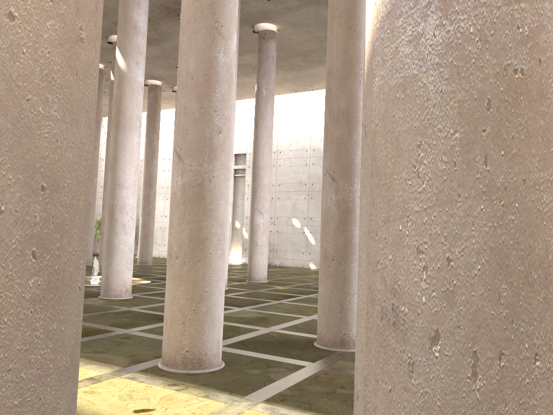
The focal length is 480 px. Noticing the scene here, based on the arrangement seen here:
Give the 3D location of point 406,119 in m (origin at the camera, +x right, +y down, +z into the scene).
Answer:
(0.45, -0.31, 1.66)

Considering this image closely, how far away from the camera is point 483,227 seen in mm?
1510

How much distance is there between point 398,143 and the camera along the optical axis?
1677mm

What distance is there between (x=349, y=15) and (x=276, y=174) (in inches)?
895

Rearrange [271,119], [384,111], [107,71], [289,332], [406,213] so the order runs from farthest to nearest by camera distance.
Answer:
1. [107,71]
2. [271,119]
3. [289,332]
4. [384,111]
5. [406,213]

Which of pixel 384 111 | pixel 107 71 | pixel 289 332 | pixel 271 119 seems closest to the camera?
pixel 384 111

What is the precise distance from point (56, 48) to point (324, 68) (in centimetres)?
2361

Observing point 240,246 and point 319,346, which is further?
point 240,246

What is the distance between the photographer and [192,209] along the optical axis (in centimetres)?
622

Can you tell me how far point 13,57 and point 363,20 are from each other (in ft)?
23.5

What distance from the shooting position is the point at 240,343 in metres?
7.84

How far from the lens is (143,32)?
1326cm

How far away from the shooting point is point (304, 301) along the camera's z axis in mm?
13687

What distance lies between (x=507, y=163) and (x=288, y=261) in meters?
28.5

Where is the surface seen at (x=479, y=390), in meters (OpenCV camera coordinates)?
(0.63, 0.56, 1.48)

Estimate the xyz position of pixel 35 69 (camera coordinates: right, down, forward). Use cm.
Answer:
(-92, -53, 184)

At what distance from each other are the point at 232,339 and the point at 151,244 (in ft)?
65.4

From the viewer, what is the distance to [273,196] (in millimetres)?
30647

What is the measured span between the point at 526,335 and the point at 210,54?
5.70 m

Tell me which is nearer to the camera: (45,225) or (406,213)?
(406,213)

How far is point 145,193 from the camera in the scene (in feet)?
88.7

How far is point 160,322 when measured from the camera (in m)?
9.43
